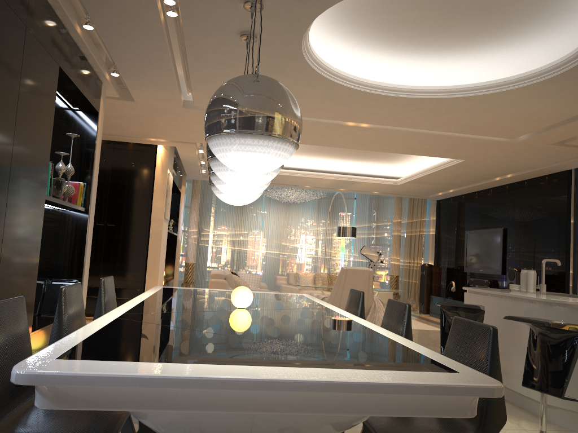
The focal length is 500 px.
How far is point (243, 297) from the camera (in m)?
2.79
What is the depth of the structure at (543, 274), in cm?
438.5
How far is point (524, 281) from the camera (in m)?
4.56
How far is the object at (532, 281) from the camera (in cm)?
448.9
